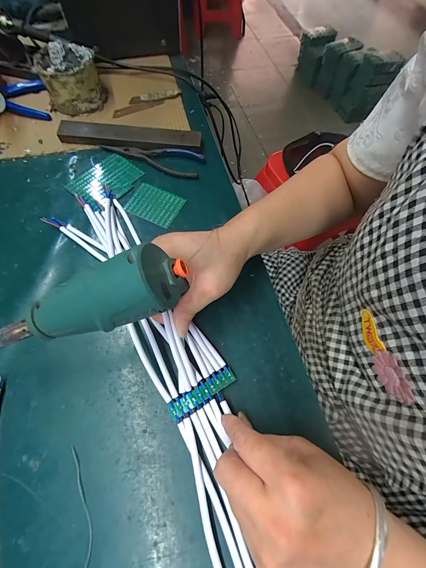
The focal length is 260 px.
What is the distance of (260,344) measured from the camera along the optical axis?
281mm

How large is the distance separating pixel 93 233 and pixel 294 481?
329mm

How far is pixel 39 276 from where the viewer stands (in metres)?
0.30

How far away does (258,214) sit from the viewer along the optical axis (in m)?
0.26

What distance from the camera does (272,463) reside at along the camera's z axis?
0.542 feet

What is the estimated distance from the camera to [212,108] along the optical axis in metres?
0.63

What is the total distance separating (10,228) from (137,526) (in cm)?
36.0

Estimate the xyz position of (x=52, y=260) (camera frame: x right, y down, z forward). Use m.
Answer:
(-0.198, -0.030, 0.316)

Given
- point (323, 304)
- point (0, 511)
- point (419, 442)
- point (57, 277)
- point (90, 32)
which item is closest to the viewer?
point (419, 442)

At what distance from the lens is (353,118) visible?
1.60m

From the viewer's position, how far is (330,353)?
0.28 meters

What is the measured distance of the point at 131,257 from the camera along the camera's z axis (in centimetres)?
14.5

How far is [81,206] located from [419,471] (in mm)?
433

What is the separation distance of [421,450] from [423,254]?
0.13 metres

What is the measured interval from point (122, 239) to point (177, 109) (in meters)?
0.27

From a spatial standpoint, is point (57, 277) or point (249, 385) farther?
point (57, 277)

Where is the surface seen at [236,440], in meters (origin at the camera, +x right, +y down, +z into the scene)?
(0.018, 0.118, 0.193)

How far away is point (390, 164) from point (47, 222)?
1.313 feet

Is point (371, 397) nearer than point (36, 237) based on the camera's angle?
Yes

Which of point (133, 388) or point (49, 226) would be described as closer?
point (133, 388)

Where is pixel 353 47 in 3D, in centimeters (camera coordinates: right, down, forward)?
(91.8, -154.5, 166.9)

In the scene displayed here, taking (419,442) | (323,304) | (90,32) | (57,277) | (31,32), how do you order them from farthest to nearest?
(90,32) > (31,32) > (323,304) > (57,277) > (419,442)

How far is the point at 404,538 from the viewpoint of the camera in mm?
169
